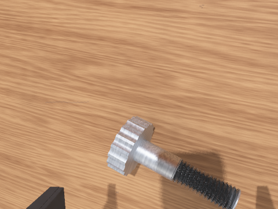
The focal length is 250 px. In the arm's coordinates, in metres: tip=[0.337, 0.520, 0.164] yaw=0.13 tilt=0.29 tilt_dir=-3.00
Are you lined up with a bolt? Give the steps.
Bolt: pixel (164, 163)
Where the gripper would land: (202, 153)
Error right in the image ≈ -0.019 m
Error up in the image ≈ 0.000 m
Image right, in the arm's axes = (cos(yaw), sin(yaw)) = (cos(0.13), sin(0.13)) = (0.992, 0.130)
Image up, in the arm's axes = (-sin(yaw), cos(yaw)) = (-0.130, 0.992)
Move = error right × image right + error up × image up = -0.019 × (0.992, 0.130) + 0.000 × (-0.130, 0.992) = (-0.019, -0.002) m
Goal = tip + move = (0.337, 0.520) + (-0.019, -0.002) = (0.318, 0.518) m
Length of the move = √((-0.019)² + (-0.002)²) = 0.019 m
Lined up (within 0.02 m)? 0.019 < 0.02, so yes
